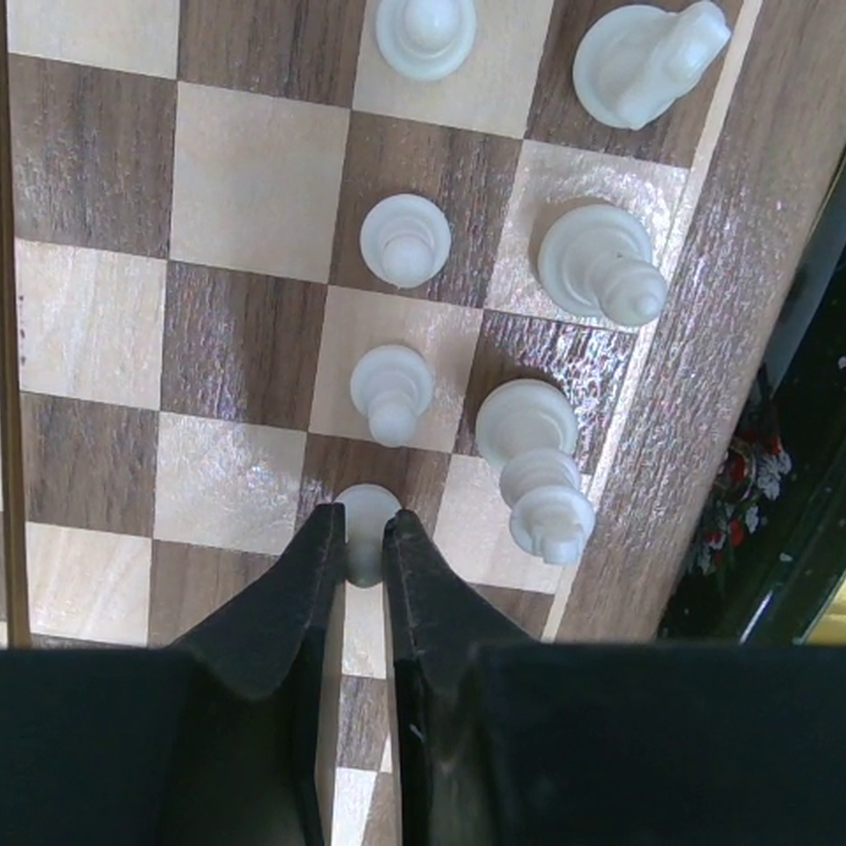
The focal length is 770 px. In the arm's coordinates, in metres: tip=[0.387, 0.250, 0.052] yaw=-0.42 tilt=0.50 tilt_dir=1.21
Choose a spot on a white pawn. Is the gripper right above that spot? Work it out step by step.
White pawn: pixel (393, 374)
Spot straight below the gripper: (361, 524)
Error right in the picture ≈ 0.006 m
Error up in the picture ≈ 0.029 m
Picture right, in the arm's axes = (cos(yaw), sin(yaw)) = (cos(-0.42), sin(-0.42)) = (0.913, -0.408)
Picture up, in the arm's axes = (-sin(yaw), cos(yaw)) = (0.408, 0.913)
Move = error right × picture right + error up × picture up = 0.006 × (0.913, -0.408) + 0.029 × (0.408, 0.913) = (0.017, 0.024) m
Goal = tip + move = (0.387, 0.250) + (0.017, 0.024) = (0.404, 0.274) m
Length of the move = √(0.017² + 0.024²) = 0.029 m
Lined up (within 0.02 m)? 0.029 ≥ 0.02, so no
